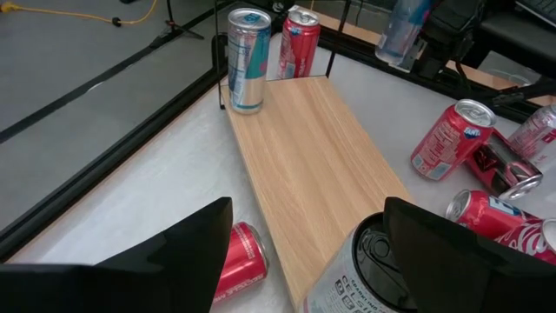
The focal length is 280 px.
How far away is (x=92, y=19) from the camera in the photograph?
2.221m

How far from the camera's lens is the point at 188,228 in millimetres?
77

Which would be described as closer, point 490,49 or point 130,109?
point 490,49

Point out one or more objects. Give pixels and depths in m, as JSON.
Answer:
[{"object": "pale printed can", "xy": [360, 278], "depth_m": 0.137}]

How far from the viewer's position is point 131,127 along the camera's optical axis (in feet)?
5.159

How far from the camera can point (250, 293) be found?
1.024 feet

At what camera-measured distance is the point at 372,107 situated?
55.3cm

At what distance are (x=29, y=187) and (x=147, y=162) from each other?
129.2 cm

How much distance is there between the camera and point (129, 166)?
394 mm

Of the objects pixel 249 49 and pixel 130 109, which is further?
pixel 130 109

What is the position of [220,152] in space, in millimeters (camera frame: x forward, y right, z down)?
(431, -92, -11)

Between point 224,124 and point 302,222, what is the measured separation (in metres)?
0.227

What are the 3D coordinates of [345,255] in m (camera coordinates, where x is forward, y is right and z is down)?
(0.151, 0.035, 0.052)

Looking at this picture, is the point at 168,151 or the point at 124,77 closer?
the point at 168,151

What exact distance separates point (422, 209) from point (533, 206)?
1.674 ft

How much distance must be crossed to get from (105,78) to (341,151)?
6.300ft

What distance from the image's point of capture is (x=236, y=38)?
33.5cm

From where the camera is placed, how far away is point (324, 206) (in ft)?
1.132
